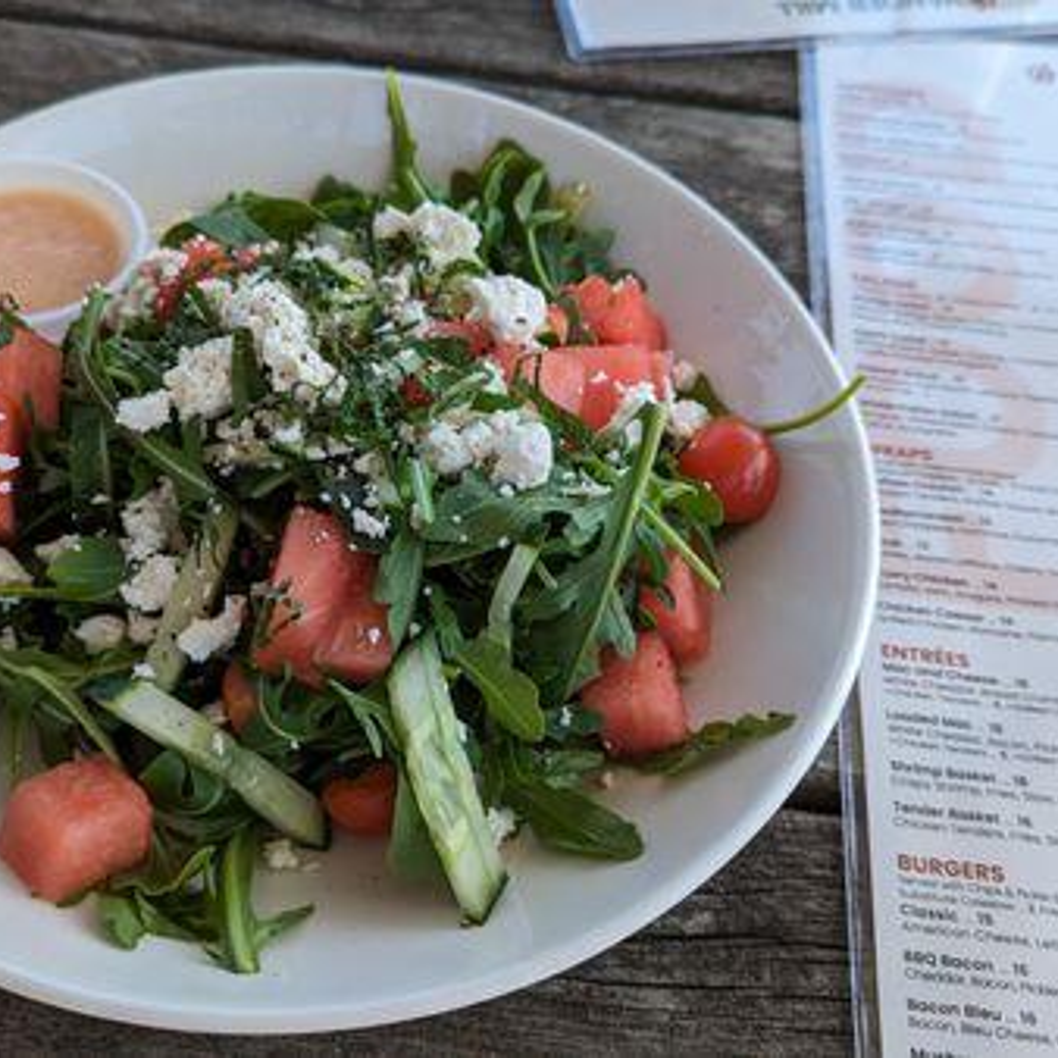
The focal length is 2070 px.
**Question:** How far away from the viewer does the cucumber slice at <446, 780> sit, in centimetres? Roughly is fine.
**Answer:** 46 centimeters

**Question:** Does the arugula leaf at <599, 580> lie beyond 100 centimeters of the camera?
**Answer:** no

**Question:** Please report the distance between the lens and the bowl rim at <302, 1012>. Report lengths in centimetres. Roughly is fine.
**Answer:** 43 centimeters

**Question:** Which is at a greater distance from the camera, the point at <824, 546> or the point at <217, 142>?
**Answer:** the point at <217, 142>

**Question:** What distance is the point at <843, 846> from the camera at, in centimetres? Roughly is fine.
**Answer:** 51 centimeters

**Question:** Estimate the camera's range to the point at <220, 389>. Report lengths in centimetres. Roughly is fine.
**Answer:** 49 centimeters

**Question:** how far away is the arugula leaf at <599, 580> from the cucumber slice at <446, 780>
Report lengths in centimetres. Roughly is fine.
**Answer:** 6 centimeters

